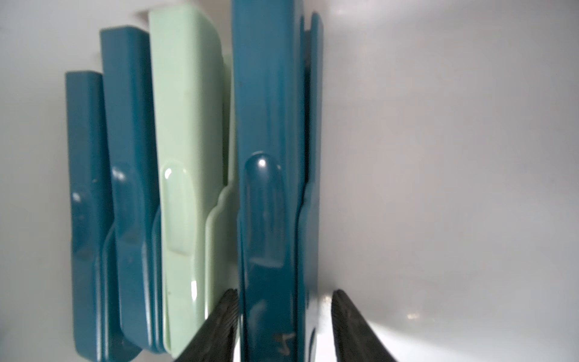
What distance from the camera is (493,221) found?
73 millimetres

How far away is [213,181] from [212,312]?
0.047 m

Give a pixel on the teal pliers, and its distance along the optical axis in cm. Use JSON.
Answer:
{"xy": [269, 125], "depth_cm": 5.9}

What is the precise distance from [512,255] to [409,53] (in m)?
0.077

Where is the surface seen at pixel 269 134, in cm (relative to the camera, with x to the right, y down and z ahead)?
(-0.4, -1.3, 5.9)

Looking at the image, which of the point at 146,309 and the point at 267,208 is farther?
the point at 146,309

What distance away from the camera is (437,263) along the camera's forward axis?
81mm

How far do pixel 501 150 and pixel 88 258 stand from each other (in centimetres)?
17.2

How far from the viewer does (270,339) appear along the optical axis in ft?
0.225

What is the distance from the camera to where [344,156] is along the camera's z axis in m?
0.087

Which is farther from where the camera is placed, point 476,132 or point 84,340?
point 84,340

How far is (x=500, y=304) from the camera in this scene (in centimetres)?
7.6

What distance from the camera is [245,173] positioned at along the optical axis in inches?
2.45

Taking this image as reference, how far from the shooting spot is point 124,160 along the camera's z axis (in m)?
0.083

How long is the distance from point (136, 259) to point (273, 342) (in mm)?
65

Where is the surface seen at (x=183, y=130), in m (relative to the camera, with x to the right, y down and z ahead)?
(-0.035, -0.017, 0.070)

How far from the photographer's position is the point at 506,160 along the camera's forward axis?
6.9 cm
